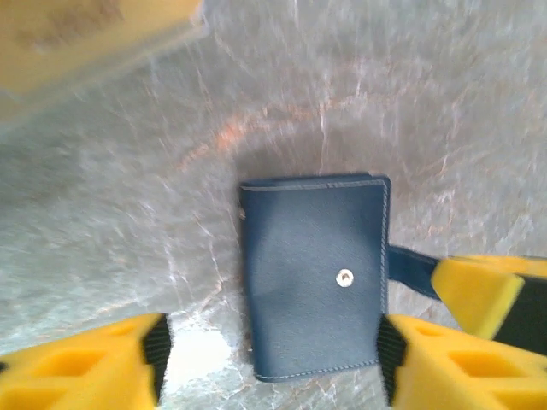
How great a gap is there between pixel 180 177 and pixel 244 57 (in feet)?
0.218

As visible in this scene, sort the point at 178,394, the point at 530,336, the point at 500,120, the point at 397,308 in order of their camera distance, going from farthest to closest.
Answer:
the point at 500,120, the point at 397,308, the point at 178,394, the point at 530,336

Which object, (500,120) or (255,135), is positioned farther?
(500,120)

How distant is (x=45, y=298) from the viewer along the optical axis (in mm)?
128

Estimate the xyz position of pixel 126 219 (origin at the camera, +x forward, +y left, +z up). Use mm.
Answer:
(141, 60, -6)

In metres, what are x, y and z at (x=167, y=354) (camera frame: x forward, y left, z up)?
(0.098, 0.030, -0.044)

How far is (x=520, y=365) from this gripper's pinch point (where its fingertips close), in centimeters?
5.6

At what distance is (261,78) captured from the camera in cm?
17.0

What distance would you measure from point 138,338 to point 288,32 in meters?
0.162

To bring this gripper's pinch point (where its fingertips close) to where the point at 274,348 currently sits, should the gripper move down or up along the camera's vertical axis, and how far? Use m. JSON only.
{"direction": "down", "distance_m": 0.038}

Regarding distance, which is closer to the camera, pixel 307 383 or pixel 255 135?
pixel 255 135

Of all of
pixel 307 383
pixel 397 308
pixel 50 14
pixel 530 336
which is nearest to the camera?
pixel 50 14

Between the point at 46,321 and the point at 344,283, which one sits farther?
the point at 344,283

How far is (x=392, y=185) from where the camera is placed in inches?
9.40

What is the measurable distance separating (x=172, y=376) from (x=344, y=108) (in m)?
0.175

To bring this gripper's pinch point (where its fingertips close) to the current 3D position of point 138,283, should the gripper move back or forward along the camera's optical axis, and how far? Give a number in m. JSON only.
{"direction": "forward", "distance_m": 0.053}

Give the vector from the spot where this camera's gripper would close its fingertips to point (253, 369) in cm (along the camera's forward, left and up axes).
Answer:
(9.3, 1.0, -5.7)

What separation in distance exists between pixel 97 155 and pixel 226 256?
75 millimetres

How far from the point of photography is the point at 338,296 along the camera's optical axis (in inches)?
6.85

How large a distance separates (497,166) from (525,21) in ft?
0.476

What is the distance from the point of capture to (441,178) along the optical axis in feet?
0.900

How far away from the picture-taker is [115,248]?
140 millimetres

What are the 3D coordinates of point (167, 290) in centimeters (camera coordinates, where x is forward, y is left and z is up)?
(15.4, 4.7, -3.9)

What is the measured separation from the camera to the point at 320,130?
0.195 meters

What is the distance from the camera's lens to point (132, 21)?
0.118 meters

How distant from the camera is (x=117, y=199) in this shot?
0.138 meters

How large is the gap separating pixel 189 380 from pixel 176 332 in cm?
2.8
